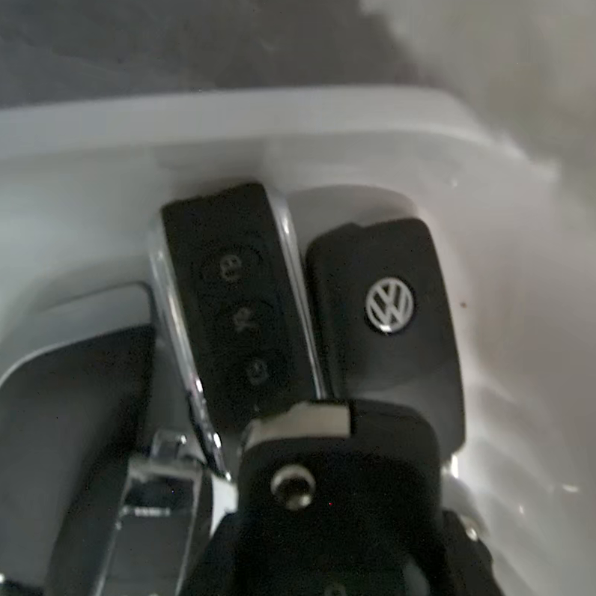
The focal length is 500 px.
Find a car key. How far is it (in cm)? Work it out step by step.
Pixel: (222, 240)
Endpoints: (174, 346), (306, 312)
Span in pixels = √((306 - 174)² + (346 - 312)²) = 136 px
True span ≈ 3.1 cm
Depth = focal length · true span / span in pixels = 500 · 3.1 / 136 = 11.4 cm
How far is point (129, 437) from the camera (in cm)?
11.7
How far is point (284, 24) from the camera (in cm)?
13.2
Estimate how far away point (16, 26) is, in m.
0.121
